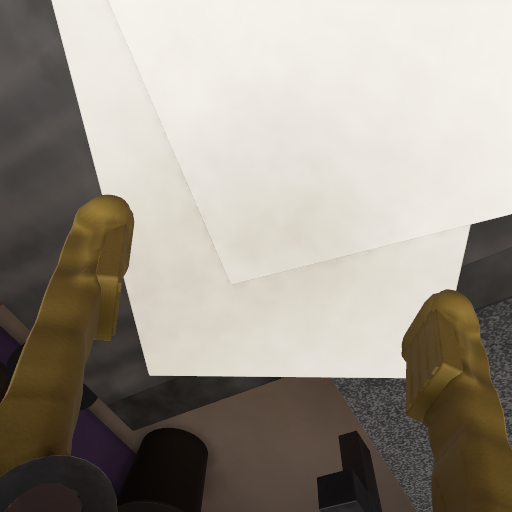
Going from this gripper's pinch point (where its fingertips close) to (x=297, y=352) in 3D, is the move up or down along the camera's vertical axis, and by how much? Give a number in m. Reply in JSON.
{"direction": "down", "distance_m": 0.063}

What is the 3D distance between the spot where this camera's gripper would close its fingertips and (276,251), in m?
0.107

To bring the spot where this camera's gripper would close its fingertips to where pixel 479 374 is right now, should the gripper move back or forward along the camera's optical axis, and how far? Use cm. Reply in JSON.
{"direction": "back", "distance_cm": 3.1}

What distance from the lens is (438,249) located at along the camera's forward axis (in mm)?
236

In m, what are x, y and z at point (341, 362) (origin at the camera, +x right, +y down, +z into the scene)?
(0.063, 0.078, 0.285)

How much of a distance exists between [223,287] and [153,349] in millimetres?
81

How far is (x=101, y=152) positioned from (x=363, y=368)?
230 millimetres

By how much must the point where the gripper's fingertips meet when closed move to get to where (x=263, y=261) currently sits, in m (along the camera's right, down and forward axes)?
(-0.003, -0.004, 0.111)

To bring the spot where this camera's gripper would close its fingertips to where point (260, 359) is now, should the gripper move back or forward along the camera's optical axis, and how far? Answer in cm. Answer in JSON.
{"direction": "forward", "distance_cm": 15.3}

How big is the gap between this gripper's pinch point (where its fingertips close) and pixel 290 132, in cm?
10.3

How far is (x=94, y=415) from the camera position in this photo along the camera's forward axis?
5.033 feet

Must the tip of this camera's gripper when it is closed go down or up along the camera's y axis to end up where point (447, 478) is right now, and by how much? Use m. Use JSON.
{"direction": "down", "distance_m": 0.041}

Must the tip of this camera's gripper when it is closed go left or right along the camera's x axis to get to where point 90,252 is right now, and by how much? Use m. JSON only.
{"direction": "left", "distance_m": 0.050}

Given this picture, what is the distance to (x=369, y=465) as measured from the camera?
2.424ft

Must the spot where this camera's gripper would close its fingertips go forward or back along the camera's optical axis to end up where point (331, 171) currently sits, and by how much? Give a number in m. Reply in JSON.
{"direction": "forward", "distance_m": 0.080}

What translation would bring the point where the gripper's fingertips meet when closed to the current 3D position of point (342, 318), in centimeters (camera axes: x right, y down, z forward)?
(5.2, 3.6, 13.0)

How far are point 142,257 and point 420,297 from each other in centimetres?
18.4

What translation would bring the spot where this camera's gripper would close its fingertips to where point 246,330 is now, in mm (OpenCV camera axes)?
(-14, 46, 141)

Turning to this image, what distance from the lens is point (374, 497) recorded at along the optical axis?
680 mm

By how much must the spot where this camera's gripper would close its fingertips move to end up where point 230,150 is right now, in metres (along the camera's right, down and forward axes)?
(-0.021, -0.066, 0.078)
